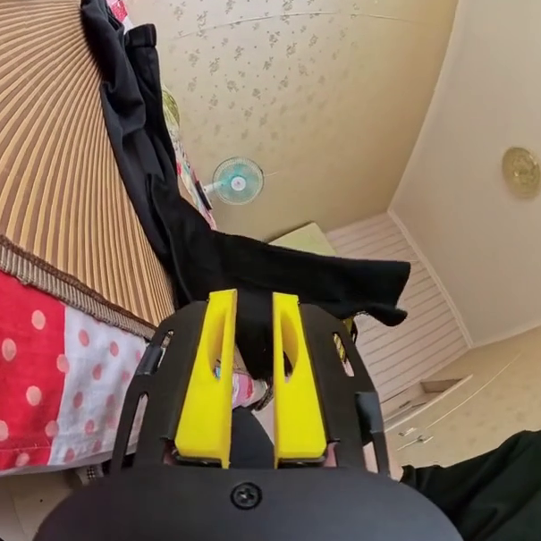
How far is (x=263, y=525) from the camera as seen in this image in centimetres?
3.5

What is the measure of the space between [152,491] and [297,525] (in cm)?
3.4

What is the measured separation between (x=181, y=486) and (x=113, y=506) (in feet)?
0.059

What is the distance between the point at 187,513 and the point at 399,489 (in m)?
0.050

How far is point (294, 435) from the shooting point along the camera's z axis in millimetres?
61

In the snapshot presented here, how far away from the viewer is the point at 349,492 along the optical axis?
0.041 m

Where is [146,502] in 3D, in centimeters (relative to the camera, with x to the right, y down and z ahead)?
(-2.8, 5.1, 3.6)

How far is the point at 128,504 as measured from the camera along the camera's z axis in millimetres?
35

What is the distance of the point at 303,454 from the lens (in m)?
0.057

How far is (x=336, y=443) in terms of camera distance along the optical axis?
0.058m

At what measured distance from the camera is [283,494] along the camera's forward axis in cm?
4.1

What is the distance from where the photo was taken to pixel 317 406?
0.069 metres

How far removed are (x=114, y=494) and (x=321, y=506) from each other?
48 millimetres

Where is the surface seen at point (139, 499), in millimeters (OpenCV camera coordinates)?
(-29, 51, 36)

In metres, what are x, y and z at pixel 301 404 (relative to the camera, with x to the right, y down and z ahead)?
(0.010, 0.040, 0.069)

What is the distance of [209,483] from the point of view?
1.66 inches
